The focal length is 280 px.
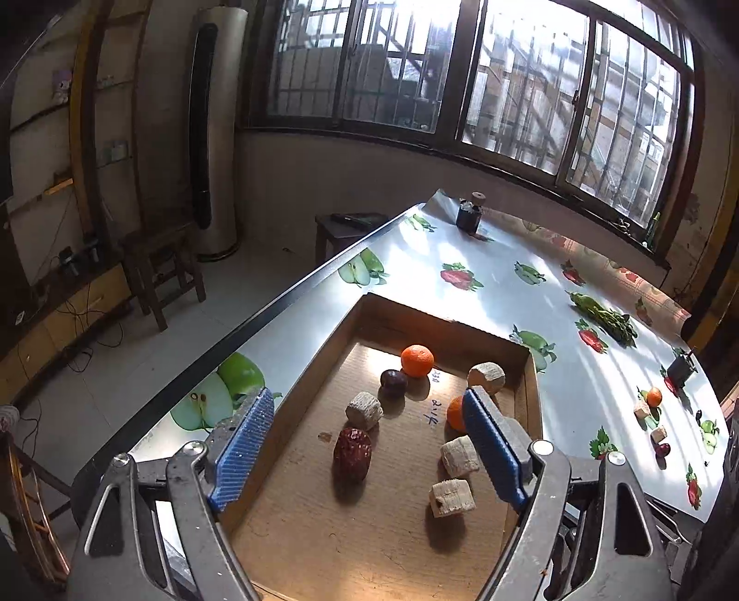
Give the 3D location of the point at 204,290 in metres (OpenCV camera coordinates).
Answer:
(-0.905, -0.116, 1.378)

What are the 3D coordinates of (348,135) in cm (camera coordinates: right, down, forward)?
(-10.4, -91.5, 127.5)

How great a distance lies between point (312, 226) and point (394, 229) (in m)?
1.28

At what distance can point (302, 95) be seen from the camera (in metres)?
1.44

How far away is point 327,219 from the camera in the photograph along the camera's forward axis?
49.53 inches

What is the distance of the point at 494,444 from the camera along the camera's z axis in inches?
3.15

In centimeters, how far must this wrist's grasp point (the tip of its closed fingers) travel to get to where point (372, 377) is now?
14.0

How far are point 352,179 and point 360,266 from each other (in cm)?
119.5

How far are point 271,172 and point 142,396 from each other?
1.46 metres

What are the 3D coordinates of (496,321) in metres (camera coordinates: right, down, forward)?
(0.180, 0.015, 0.370)

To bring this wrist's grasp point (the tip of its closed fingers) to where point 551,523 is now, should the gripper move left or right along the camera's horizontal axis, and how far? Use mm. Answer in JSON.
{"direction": "right", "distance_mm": 43}

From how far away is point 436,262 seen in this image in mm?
480

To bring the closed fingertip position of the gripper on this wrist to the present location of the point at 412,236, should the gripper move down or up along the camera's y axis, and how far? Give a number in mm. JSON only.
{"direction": "up", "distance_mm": 181}

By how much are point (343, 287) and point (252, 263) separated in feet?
5.20

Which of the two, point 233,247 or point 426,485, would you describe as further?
point 233,247

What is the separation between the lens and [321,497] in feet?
0.56

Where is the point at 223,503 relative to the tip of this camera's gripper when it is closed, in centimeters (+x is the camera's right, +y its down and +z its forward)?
(-4.1, 1.9, -7.2)

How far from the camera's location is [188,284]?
1343 millimetres

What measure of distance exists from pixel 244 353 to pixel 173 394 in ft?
0.26

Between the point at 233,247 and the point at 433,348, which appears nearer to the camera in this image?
the point at 433,348

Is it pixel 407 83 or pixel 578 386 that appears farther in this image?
pixel 407 83

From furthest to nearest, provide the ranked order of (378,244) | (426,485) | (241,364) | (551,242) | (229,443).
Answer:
(551,242) > (378,244) > (241,364) > (426,485) > (229,443)

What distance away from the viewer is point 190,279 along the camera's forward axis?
4.696 ft

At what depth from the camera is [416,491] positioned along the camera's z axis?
183mm

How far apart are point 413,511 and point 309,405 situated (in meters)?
0.12

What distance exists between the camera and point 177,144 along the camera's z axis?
3.854ft

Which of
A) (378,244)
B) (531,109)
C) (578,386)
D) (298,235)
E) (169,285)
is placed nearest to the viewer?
(578,386)
